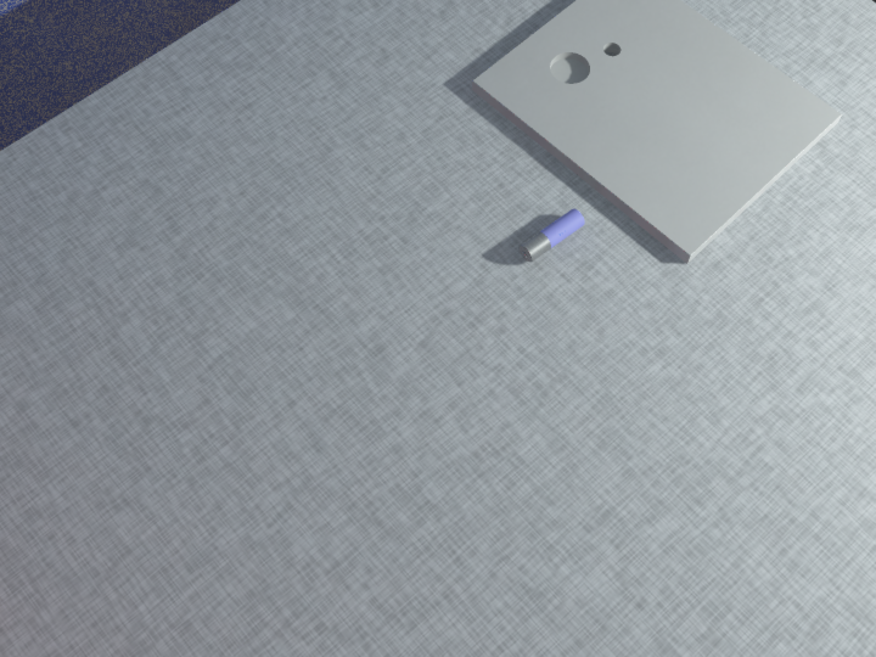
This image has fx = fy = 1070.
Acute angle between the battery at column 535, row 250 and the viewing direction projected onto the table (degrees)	52
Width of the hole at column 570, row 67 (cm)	3.1
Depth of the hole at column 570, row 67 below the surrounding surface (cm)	0.7
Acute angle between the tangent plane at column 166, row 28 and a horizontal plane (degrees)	90
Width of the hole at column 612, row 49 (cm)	1.4
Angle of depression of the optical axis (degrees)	63
